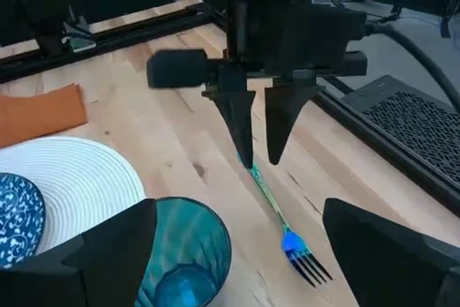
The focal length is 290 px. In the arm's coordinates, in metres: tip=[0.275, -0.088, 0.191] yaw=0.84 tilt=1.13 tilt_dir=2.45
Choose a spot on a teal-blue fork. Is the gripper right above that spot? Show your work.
Teal-blue fork: pixel (294, 242)
Going straight down, the gripper lands: below the image
Error right in the image ~ 0.060 m
Error up in the image ~ 0.085 m
Image right, in the arm's axes = (cos(yaw), sin(yaw)) = (cos(0.84), sin(0.84)) = (0.667, 0.745)
Image up, in the arm's axes = (-sin(yaw), cos(yaw)) = (-0.745, 0.667)
Move = error right * image right + error up * image up = 0.060 * (0.667, 0.745) + 0.085 * (-0.745, 0.667) = (-0.023, 0.101) m
Goal = tip + move = (0.275, -0.088) + (-0.023, 0.101) = (0.252, 0.013) m
Distance to move = sqrt((-0.023)**2 + 0.101**2) = 0.104 m
Lined up (within 0.02 m)? 0.104 >= 0.02, so no
